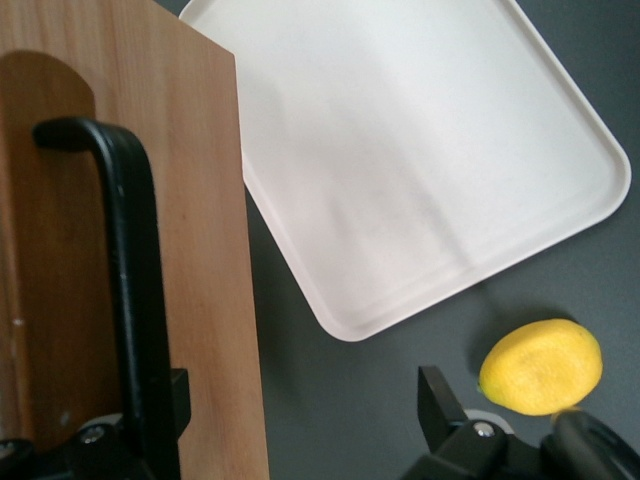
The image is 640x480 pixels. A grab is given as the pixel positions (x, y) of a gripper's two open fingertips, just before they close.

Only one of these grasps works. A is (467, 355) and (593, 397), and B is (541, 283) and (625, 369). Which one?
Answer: A

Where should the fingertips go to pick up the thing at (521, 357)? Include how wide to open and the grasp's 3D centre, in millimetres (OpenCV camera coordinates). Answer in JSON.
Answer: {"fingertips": [[471, 358], [605, 371]], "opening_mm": 90, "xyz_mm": [159, 94, 290]}

